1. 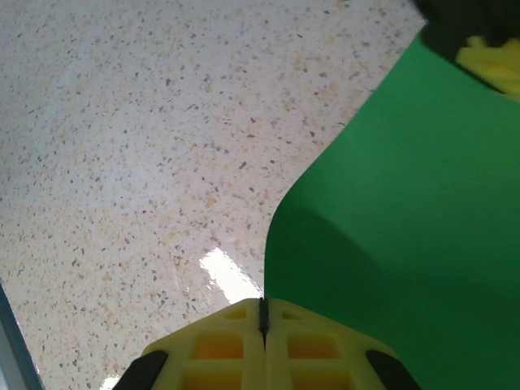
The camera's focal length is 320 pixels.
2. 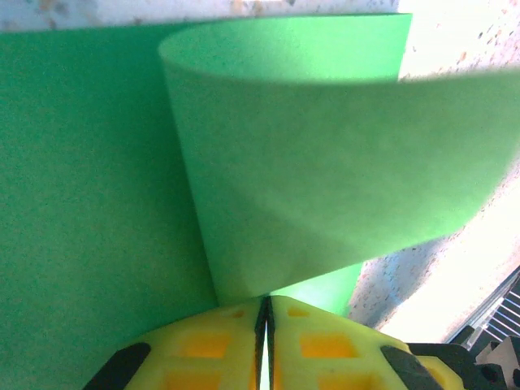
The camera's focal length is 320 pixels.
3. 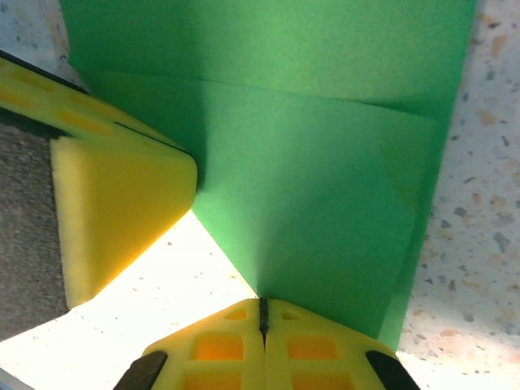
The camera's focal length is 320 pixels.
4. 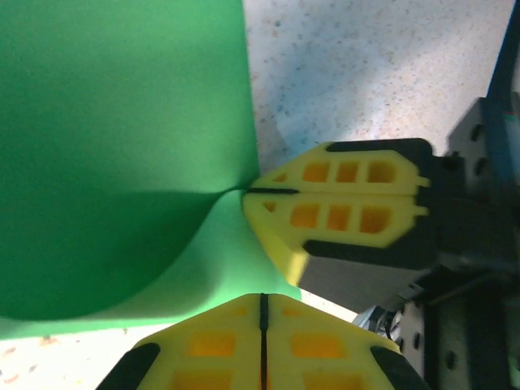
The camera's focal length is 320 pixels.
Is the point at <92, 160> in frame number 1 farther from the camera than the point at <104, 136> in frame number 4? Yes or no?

Yes

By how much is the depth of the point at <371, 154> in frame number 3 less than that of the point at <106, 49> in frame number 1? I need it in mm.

145 mm

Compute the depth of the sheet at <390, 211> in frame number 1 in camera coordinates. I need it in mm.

114 mm

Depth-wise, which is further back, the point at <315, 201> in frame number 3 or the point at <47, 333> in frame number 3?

The point at <47, 333> in frame number 3

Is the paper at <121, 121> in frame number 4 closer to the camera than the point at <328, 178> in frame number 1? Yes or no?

Yes

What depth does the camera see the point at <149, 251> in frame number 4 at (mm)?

105 mm

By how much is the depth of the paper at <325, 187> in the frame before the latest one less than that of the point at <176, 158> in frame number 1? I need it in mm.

98 mm

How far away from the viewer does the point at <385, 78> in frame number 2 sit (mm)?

78 mm

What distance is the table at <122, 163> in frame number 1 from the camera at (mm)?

189 mm

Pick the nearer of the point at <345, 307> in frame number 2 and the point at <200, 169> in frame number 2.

The point at <200, 169> in frame number 2

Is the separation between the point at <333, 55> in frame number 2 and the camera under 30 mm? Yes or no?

No

